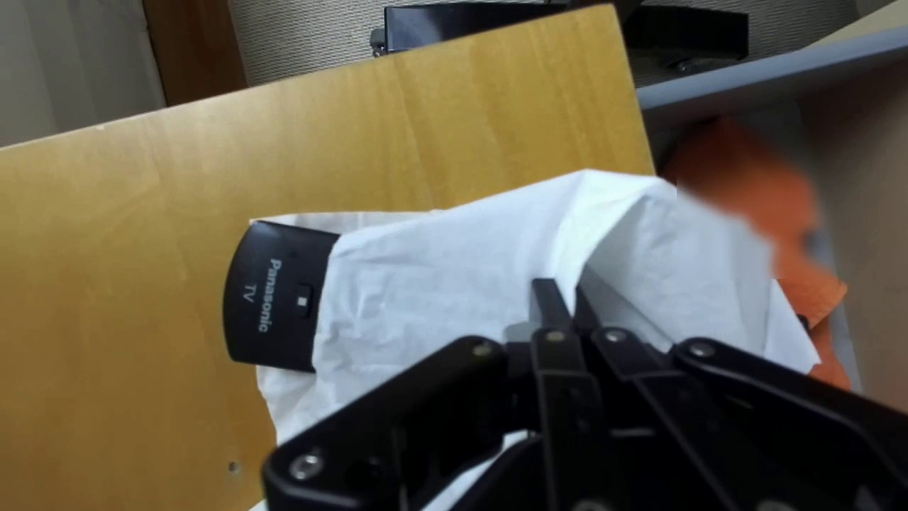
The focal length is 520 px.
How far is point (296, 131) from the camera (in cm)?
20.1
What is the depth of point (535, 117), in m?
0.207
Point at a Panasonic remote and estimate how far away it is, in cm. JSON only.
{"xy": [277, 298], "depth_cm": 18.0}
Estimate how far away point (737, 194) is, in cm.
40.2
